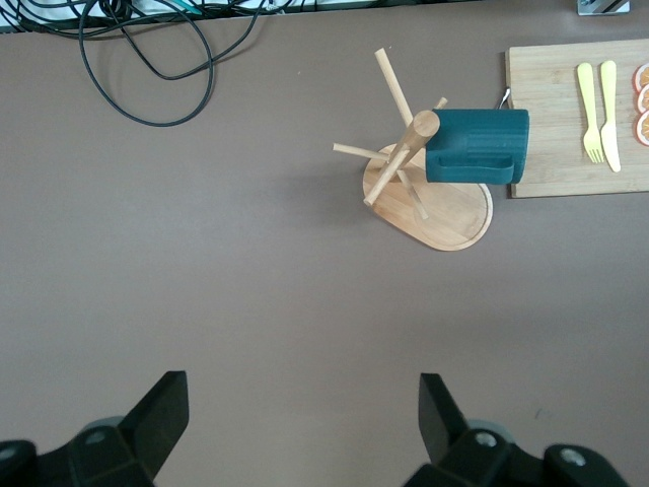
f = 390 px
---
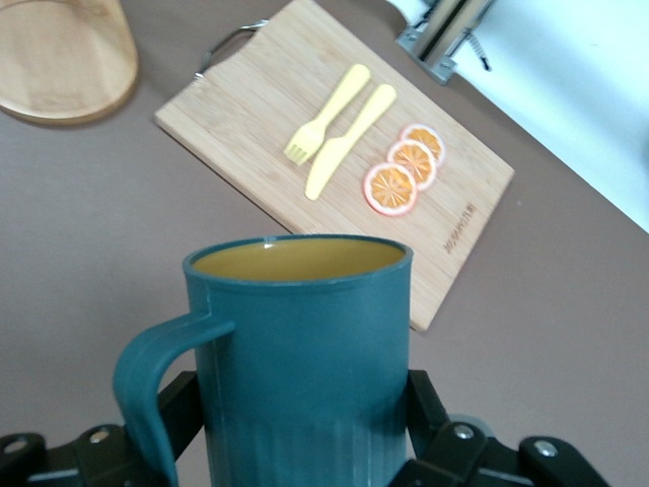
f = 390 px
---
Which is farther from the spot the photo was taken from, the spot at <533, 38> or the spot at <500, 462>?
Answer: spot at <533, 38>
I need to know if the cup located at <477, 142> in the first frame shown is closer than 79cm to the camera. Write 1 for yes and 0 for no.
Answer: 1
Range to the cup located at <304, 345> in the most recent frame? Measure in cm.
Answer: 10.8
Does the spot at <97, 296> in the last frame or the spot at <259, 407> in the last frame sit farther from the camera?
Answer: spot at <97, 296> in the last frame
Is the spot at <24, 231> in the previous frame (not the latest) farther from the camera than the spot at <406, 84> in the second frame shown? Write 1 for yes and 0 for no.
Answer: 1
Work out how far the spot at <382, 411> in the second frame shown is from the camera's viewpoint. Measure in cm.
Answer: 12.5
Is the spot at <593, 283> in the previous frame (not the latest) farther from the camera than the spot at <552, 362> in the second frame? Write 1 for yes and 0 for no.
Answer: 1
